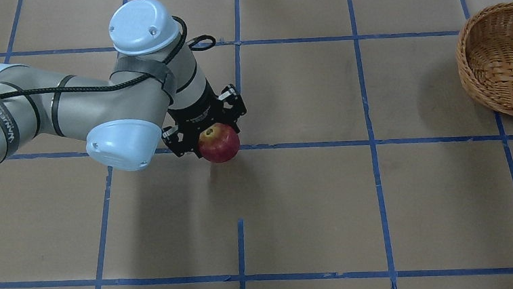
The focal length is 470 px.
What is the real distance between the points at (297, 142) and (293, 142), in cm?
0.8
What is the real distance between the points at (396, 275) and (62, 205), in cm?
59.4
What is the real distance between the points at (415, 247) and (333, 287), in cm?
15.5
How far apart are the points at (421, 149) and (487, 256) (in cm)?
21.0
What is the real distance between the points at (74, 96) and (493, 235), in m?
0.699
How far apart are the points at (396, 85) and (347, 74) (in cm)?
9.4
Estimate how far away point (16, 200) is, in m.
0.865
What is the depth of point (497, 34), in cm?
93.0
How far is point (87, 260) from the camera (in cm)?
81.0
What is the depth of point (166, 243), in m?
0.818
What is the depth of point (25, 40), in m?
1.016
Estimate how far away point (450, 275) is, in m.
0.769
